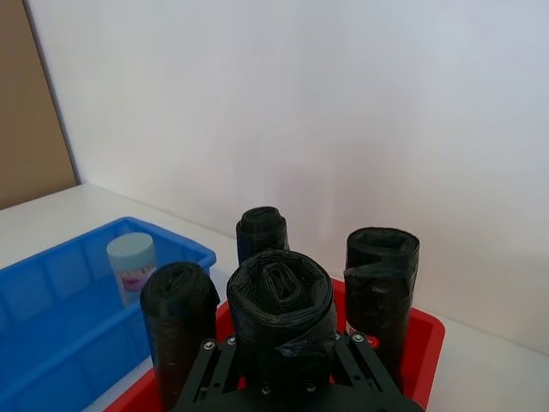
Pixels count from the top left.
please estimate depth for the surface at (x=329, y=45)
Options: 13.8 inches | 20.8 inches
Answer: 13.8 inches
please estimate depth for the jar near (x=131, y=262)
Options: 25.1 inches | 14.3 inches | 76.8 inches | 43.9 inches
Answer: 14.3 inches
please estimate depth for the surface at (x=147, y=363)
Options: 7.5 inches | 39.6 inches | 13.1 inches | 22.8 inches
Answer: 13.1 inches
please estimate depth for the surface at (x=191, y=387)
Options: 4.7 inches | 1.2 inches | 2.4 inches
Answer: 4.7 inches
please estimate depth for the surface at (x=391, y=393)
Options: 9.1 inches | 18.0 inches | 4.6 inches | 35.7 inches
Answer: 4.6 inches
please estimate depth for the surface at (x=276, y=24)
Options: 7.8 inches | 14.7 inches
Answer: 14.7 inches
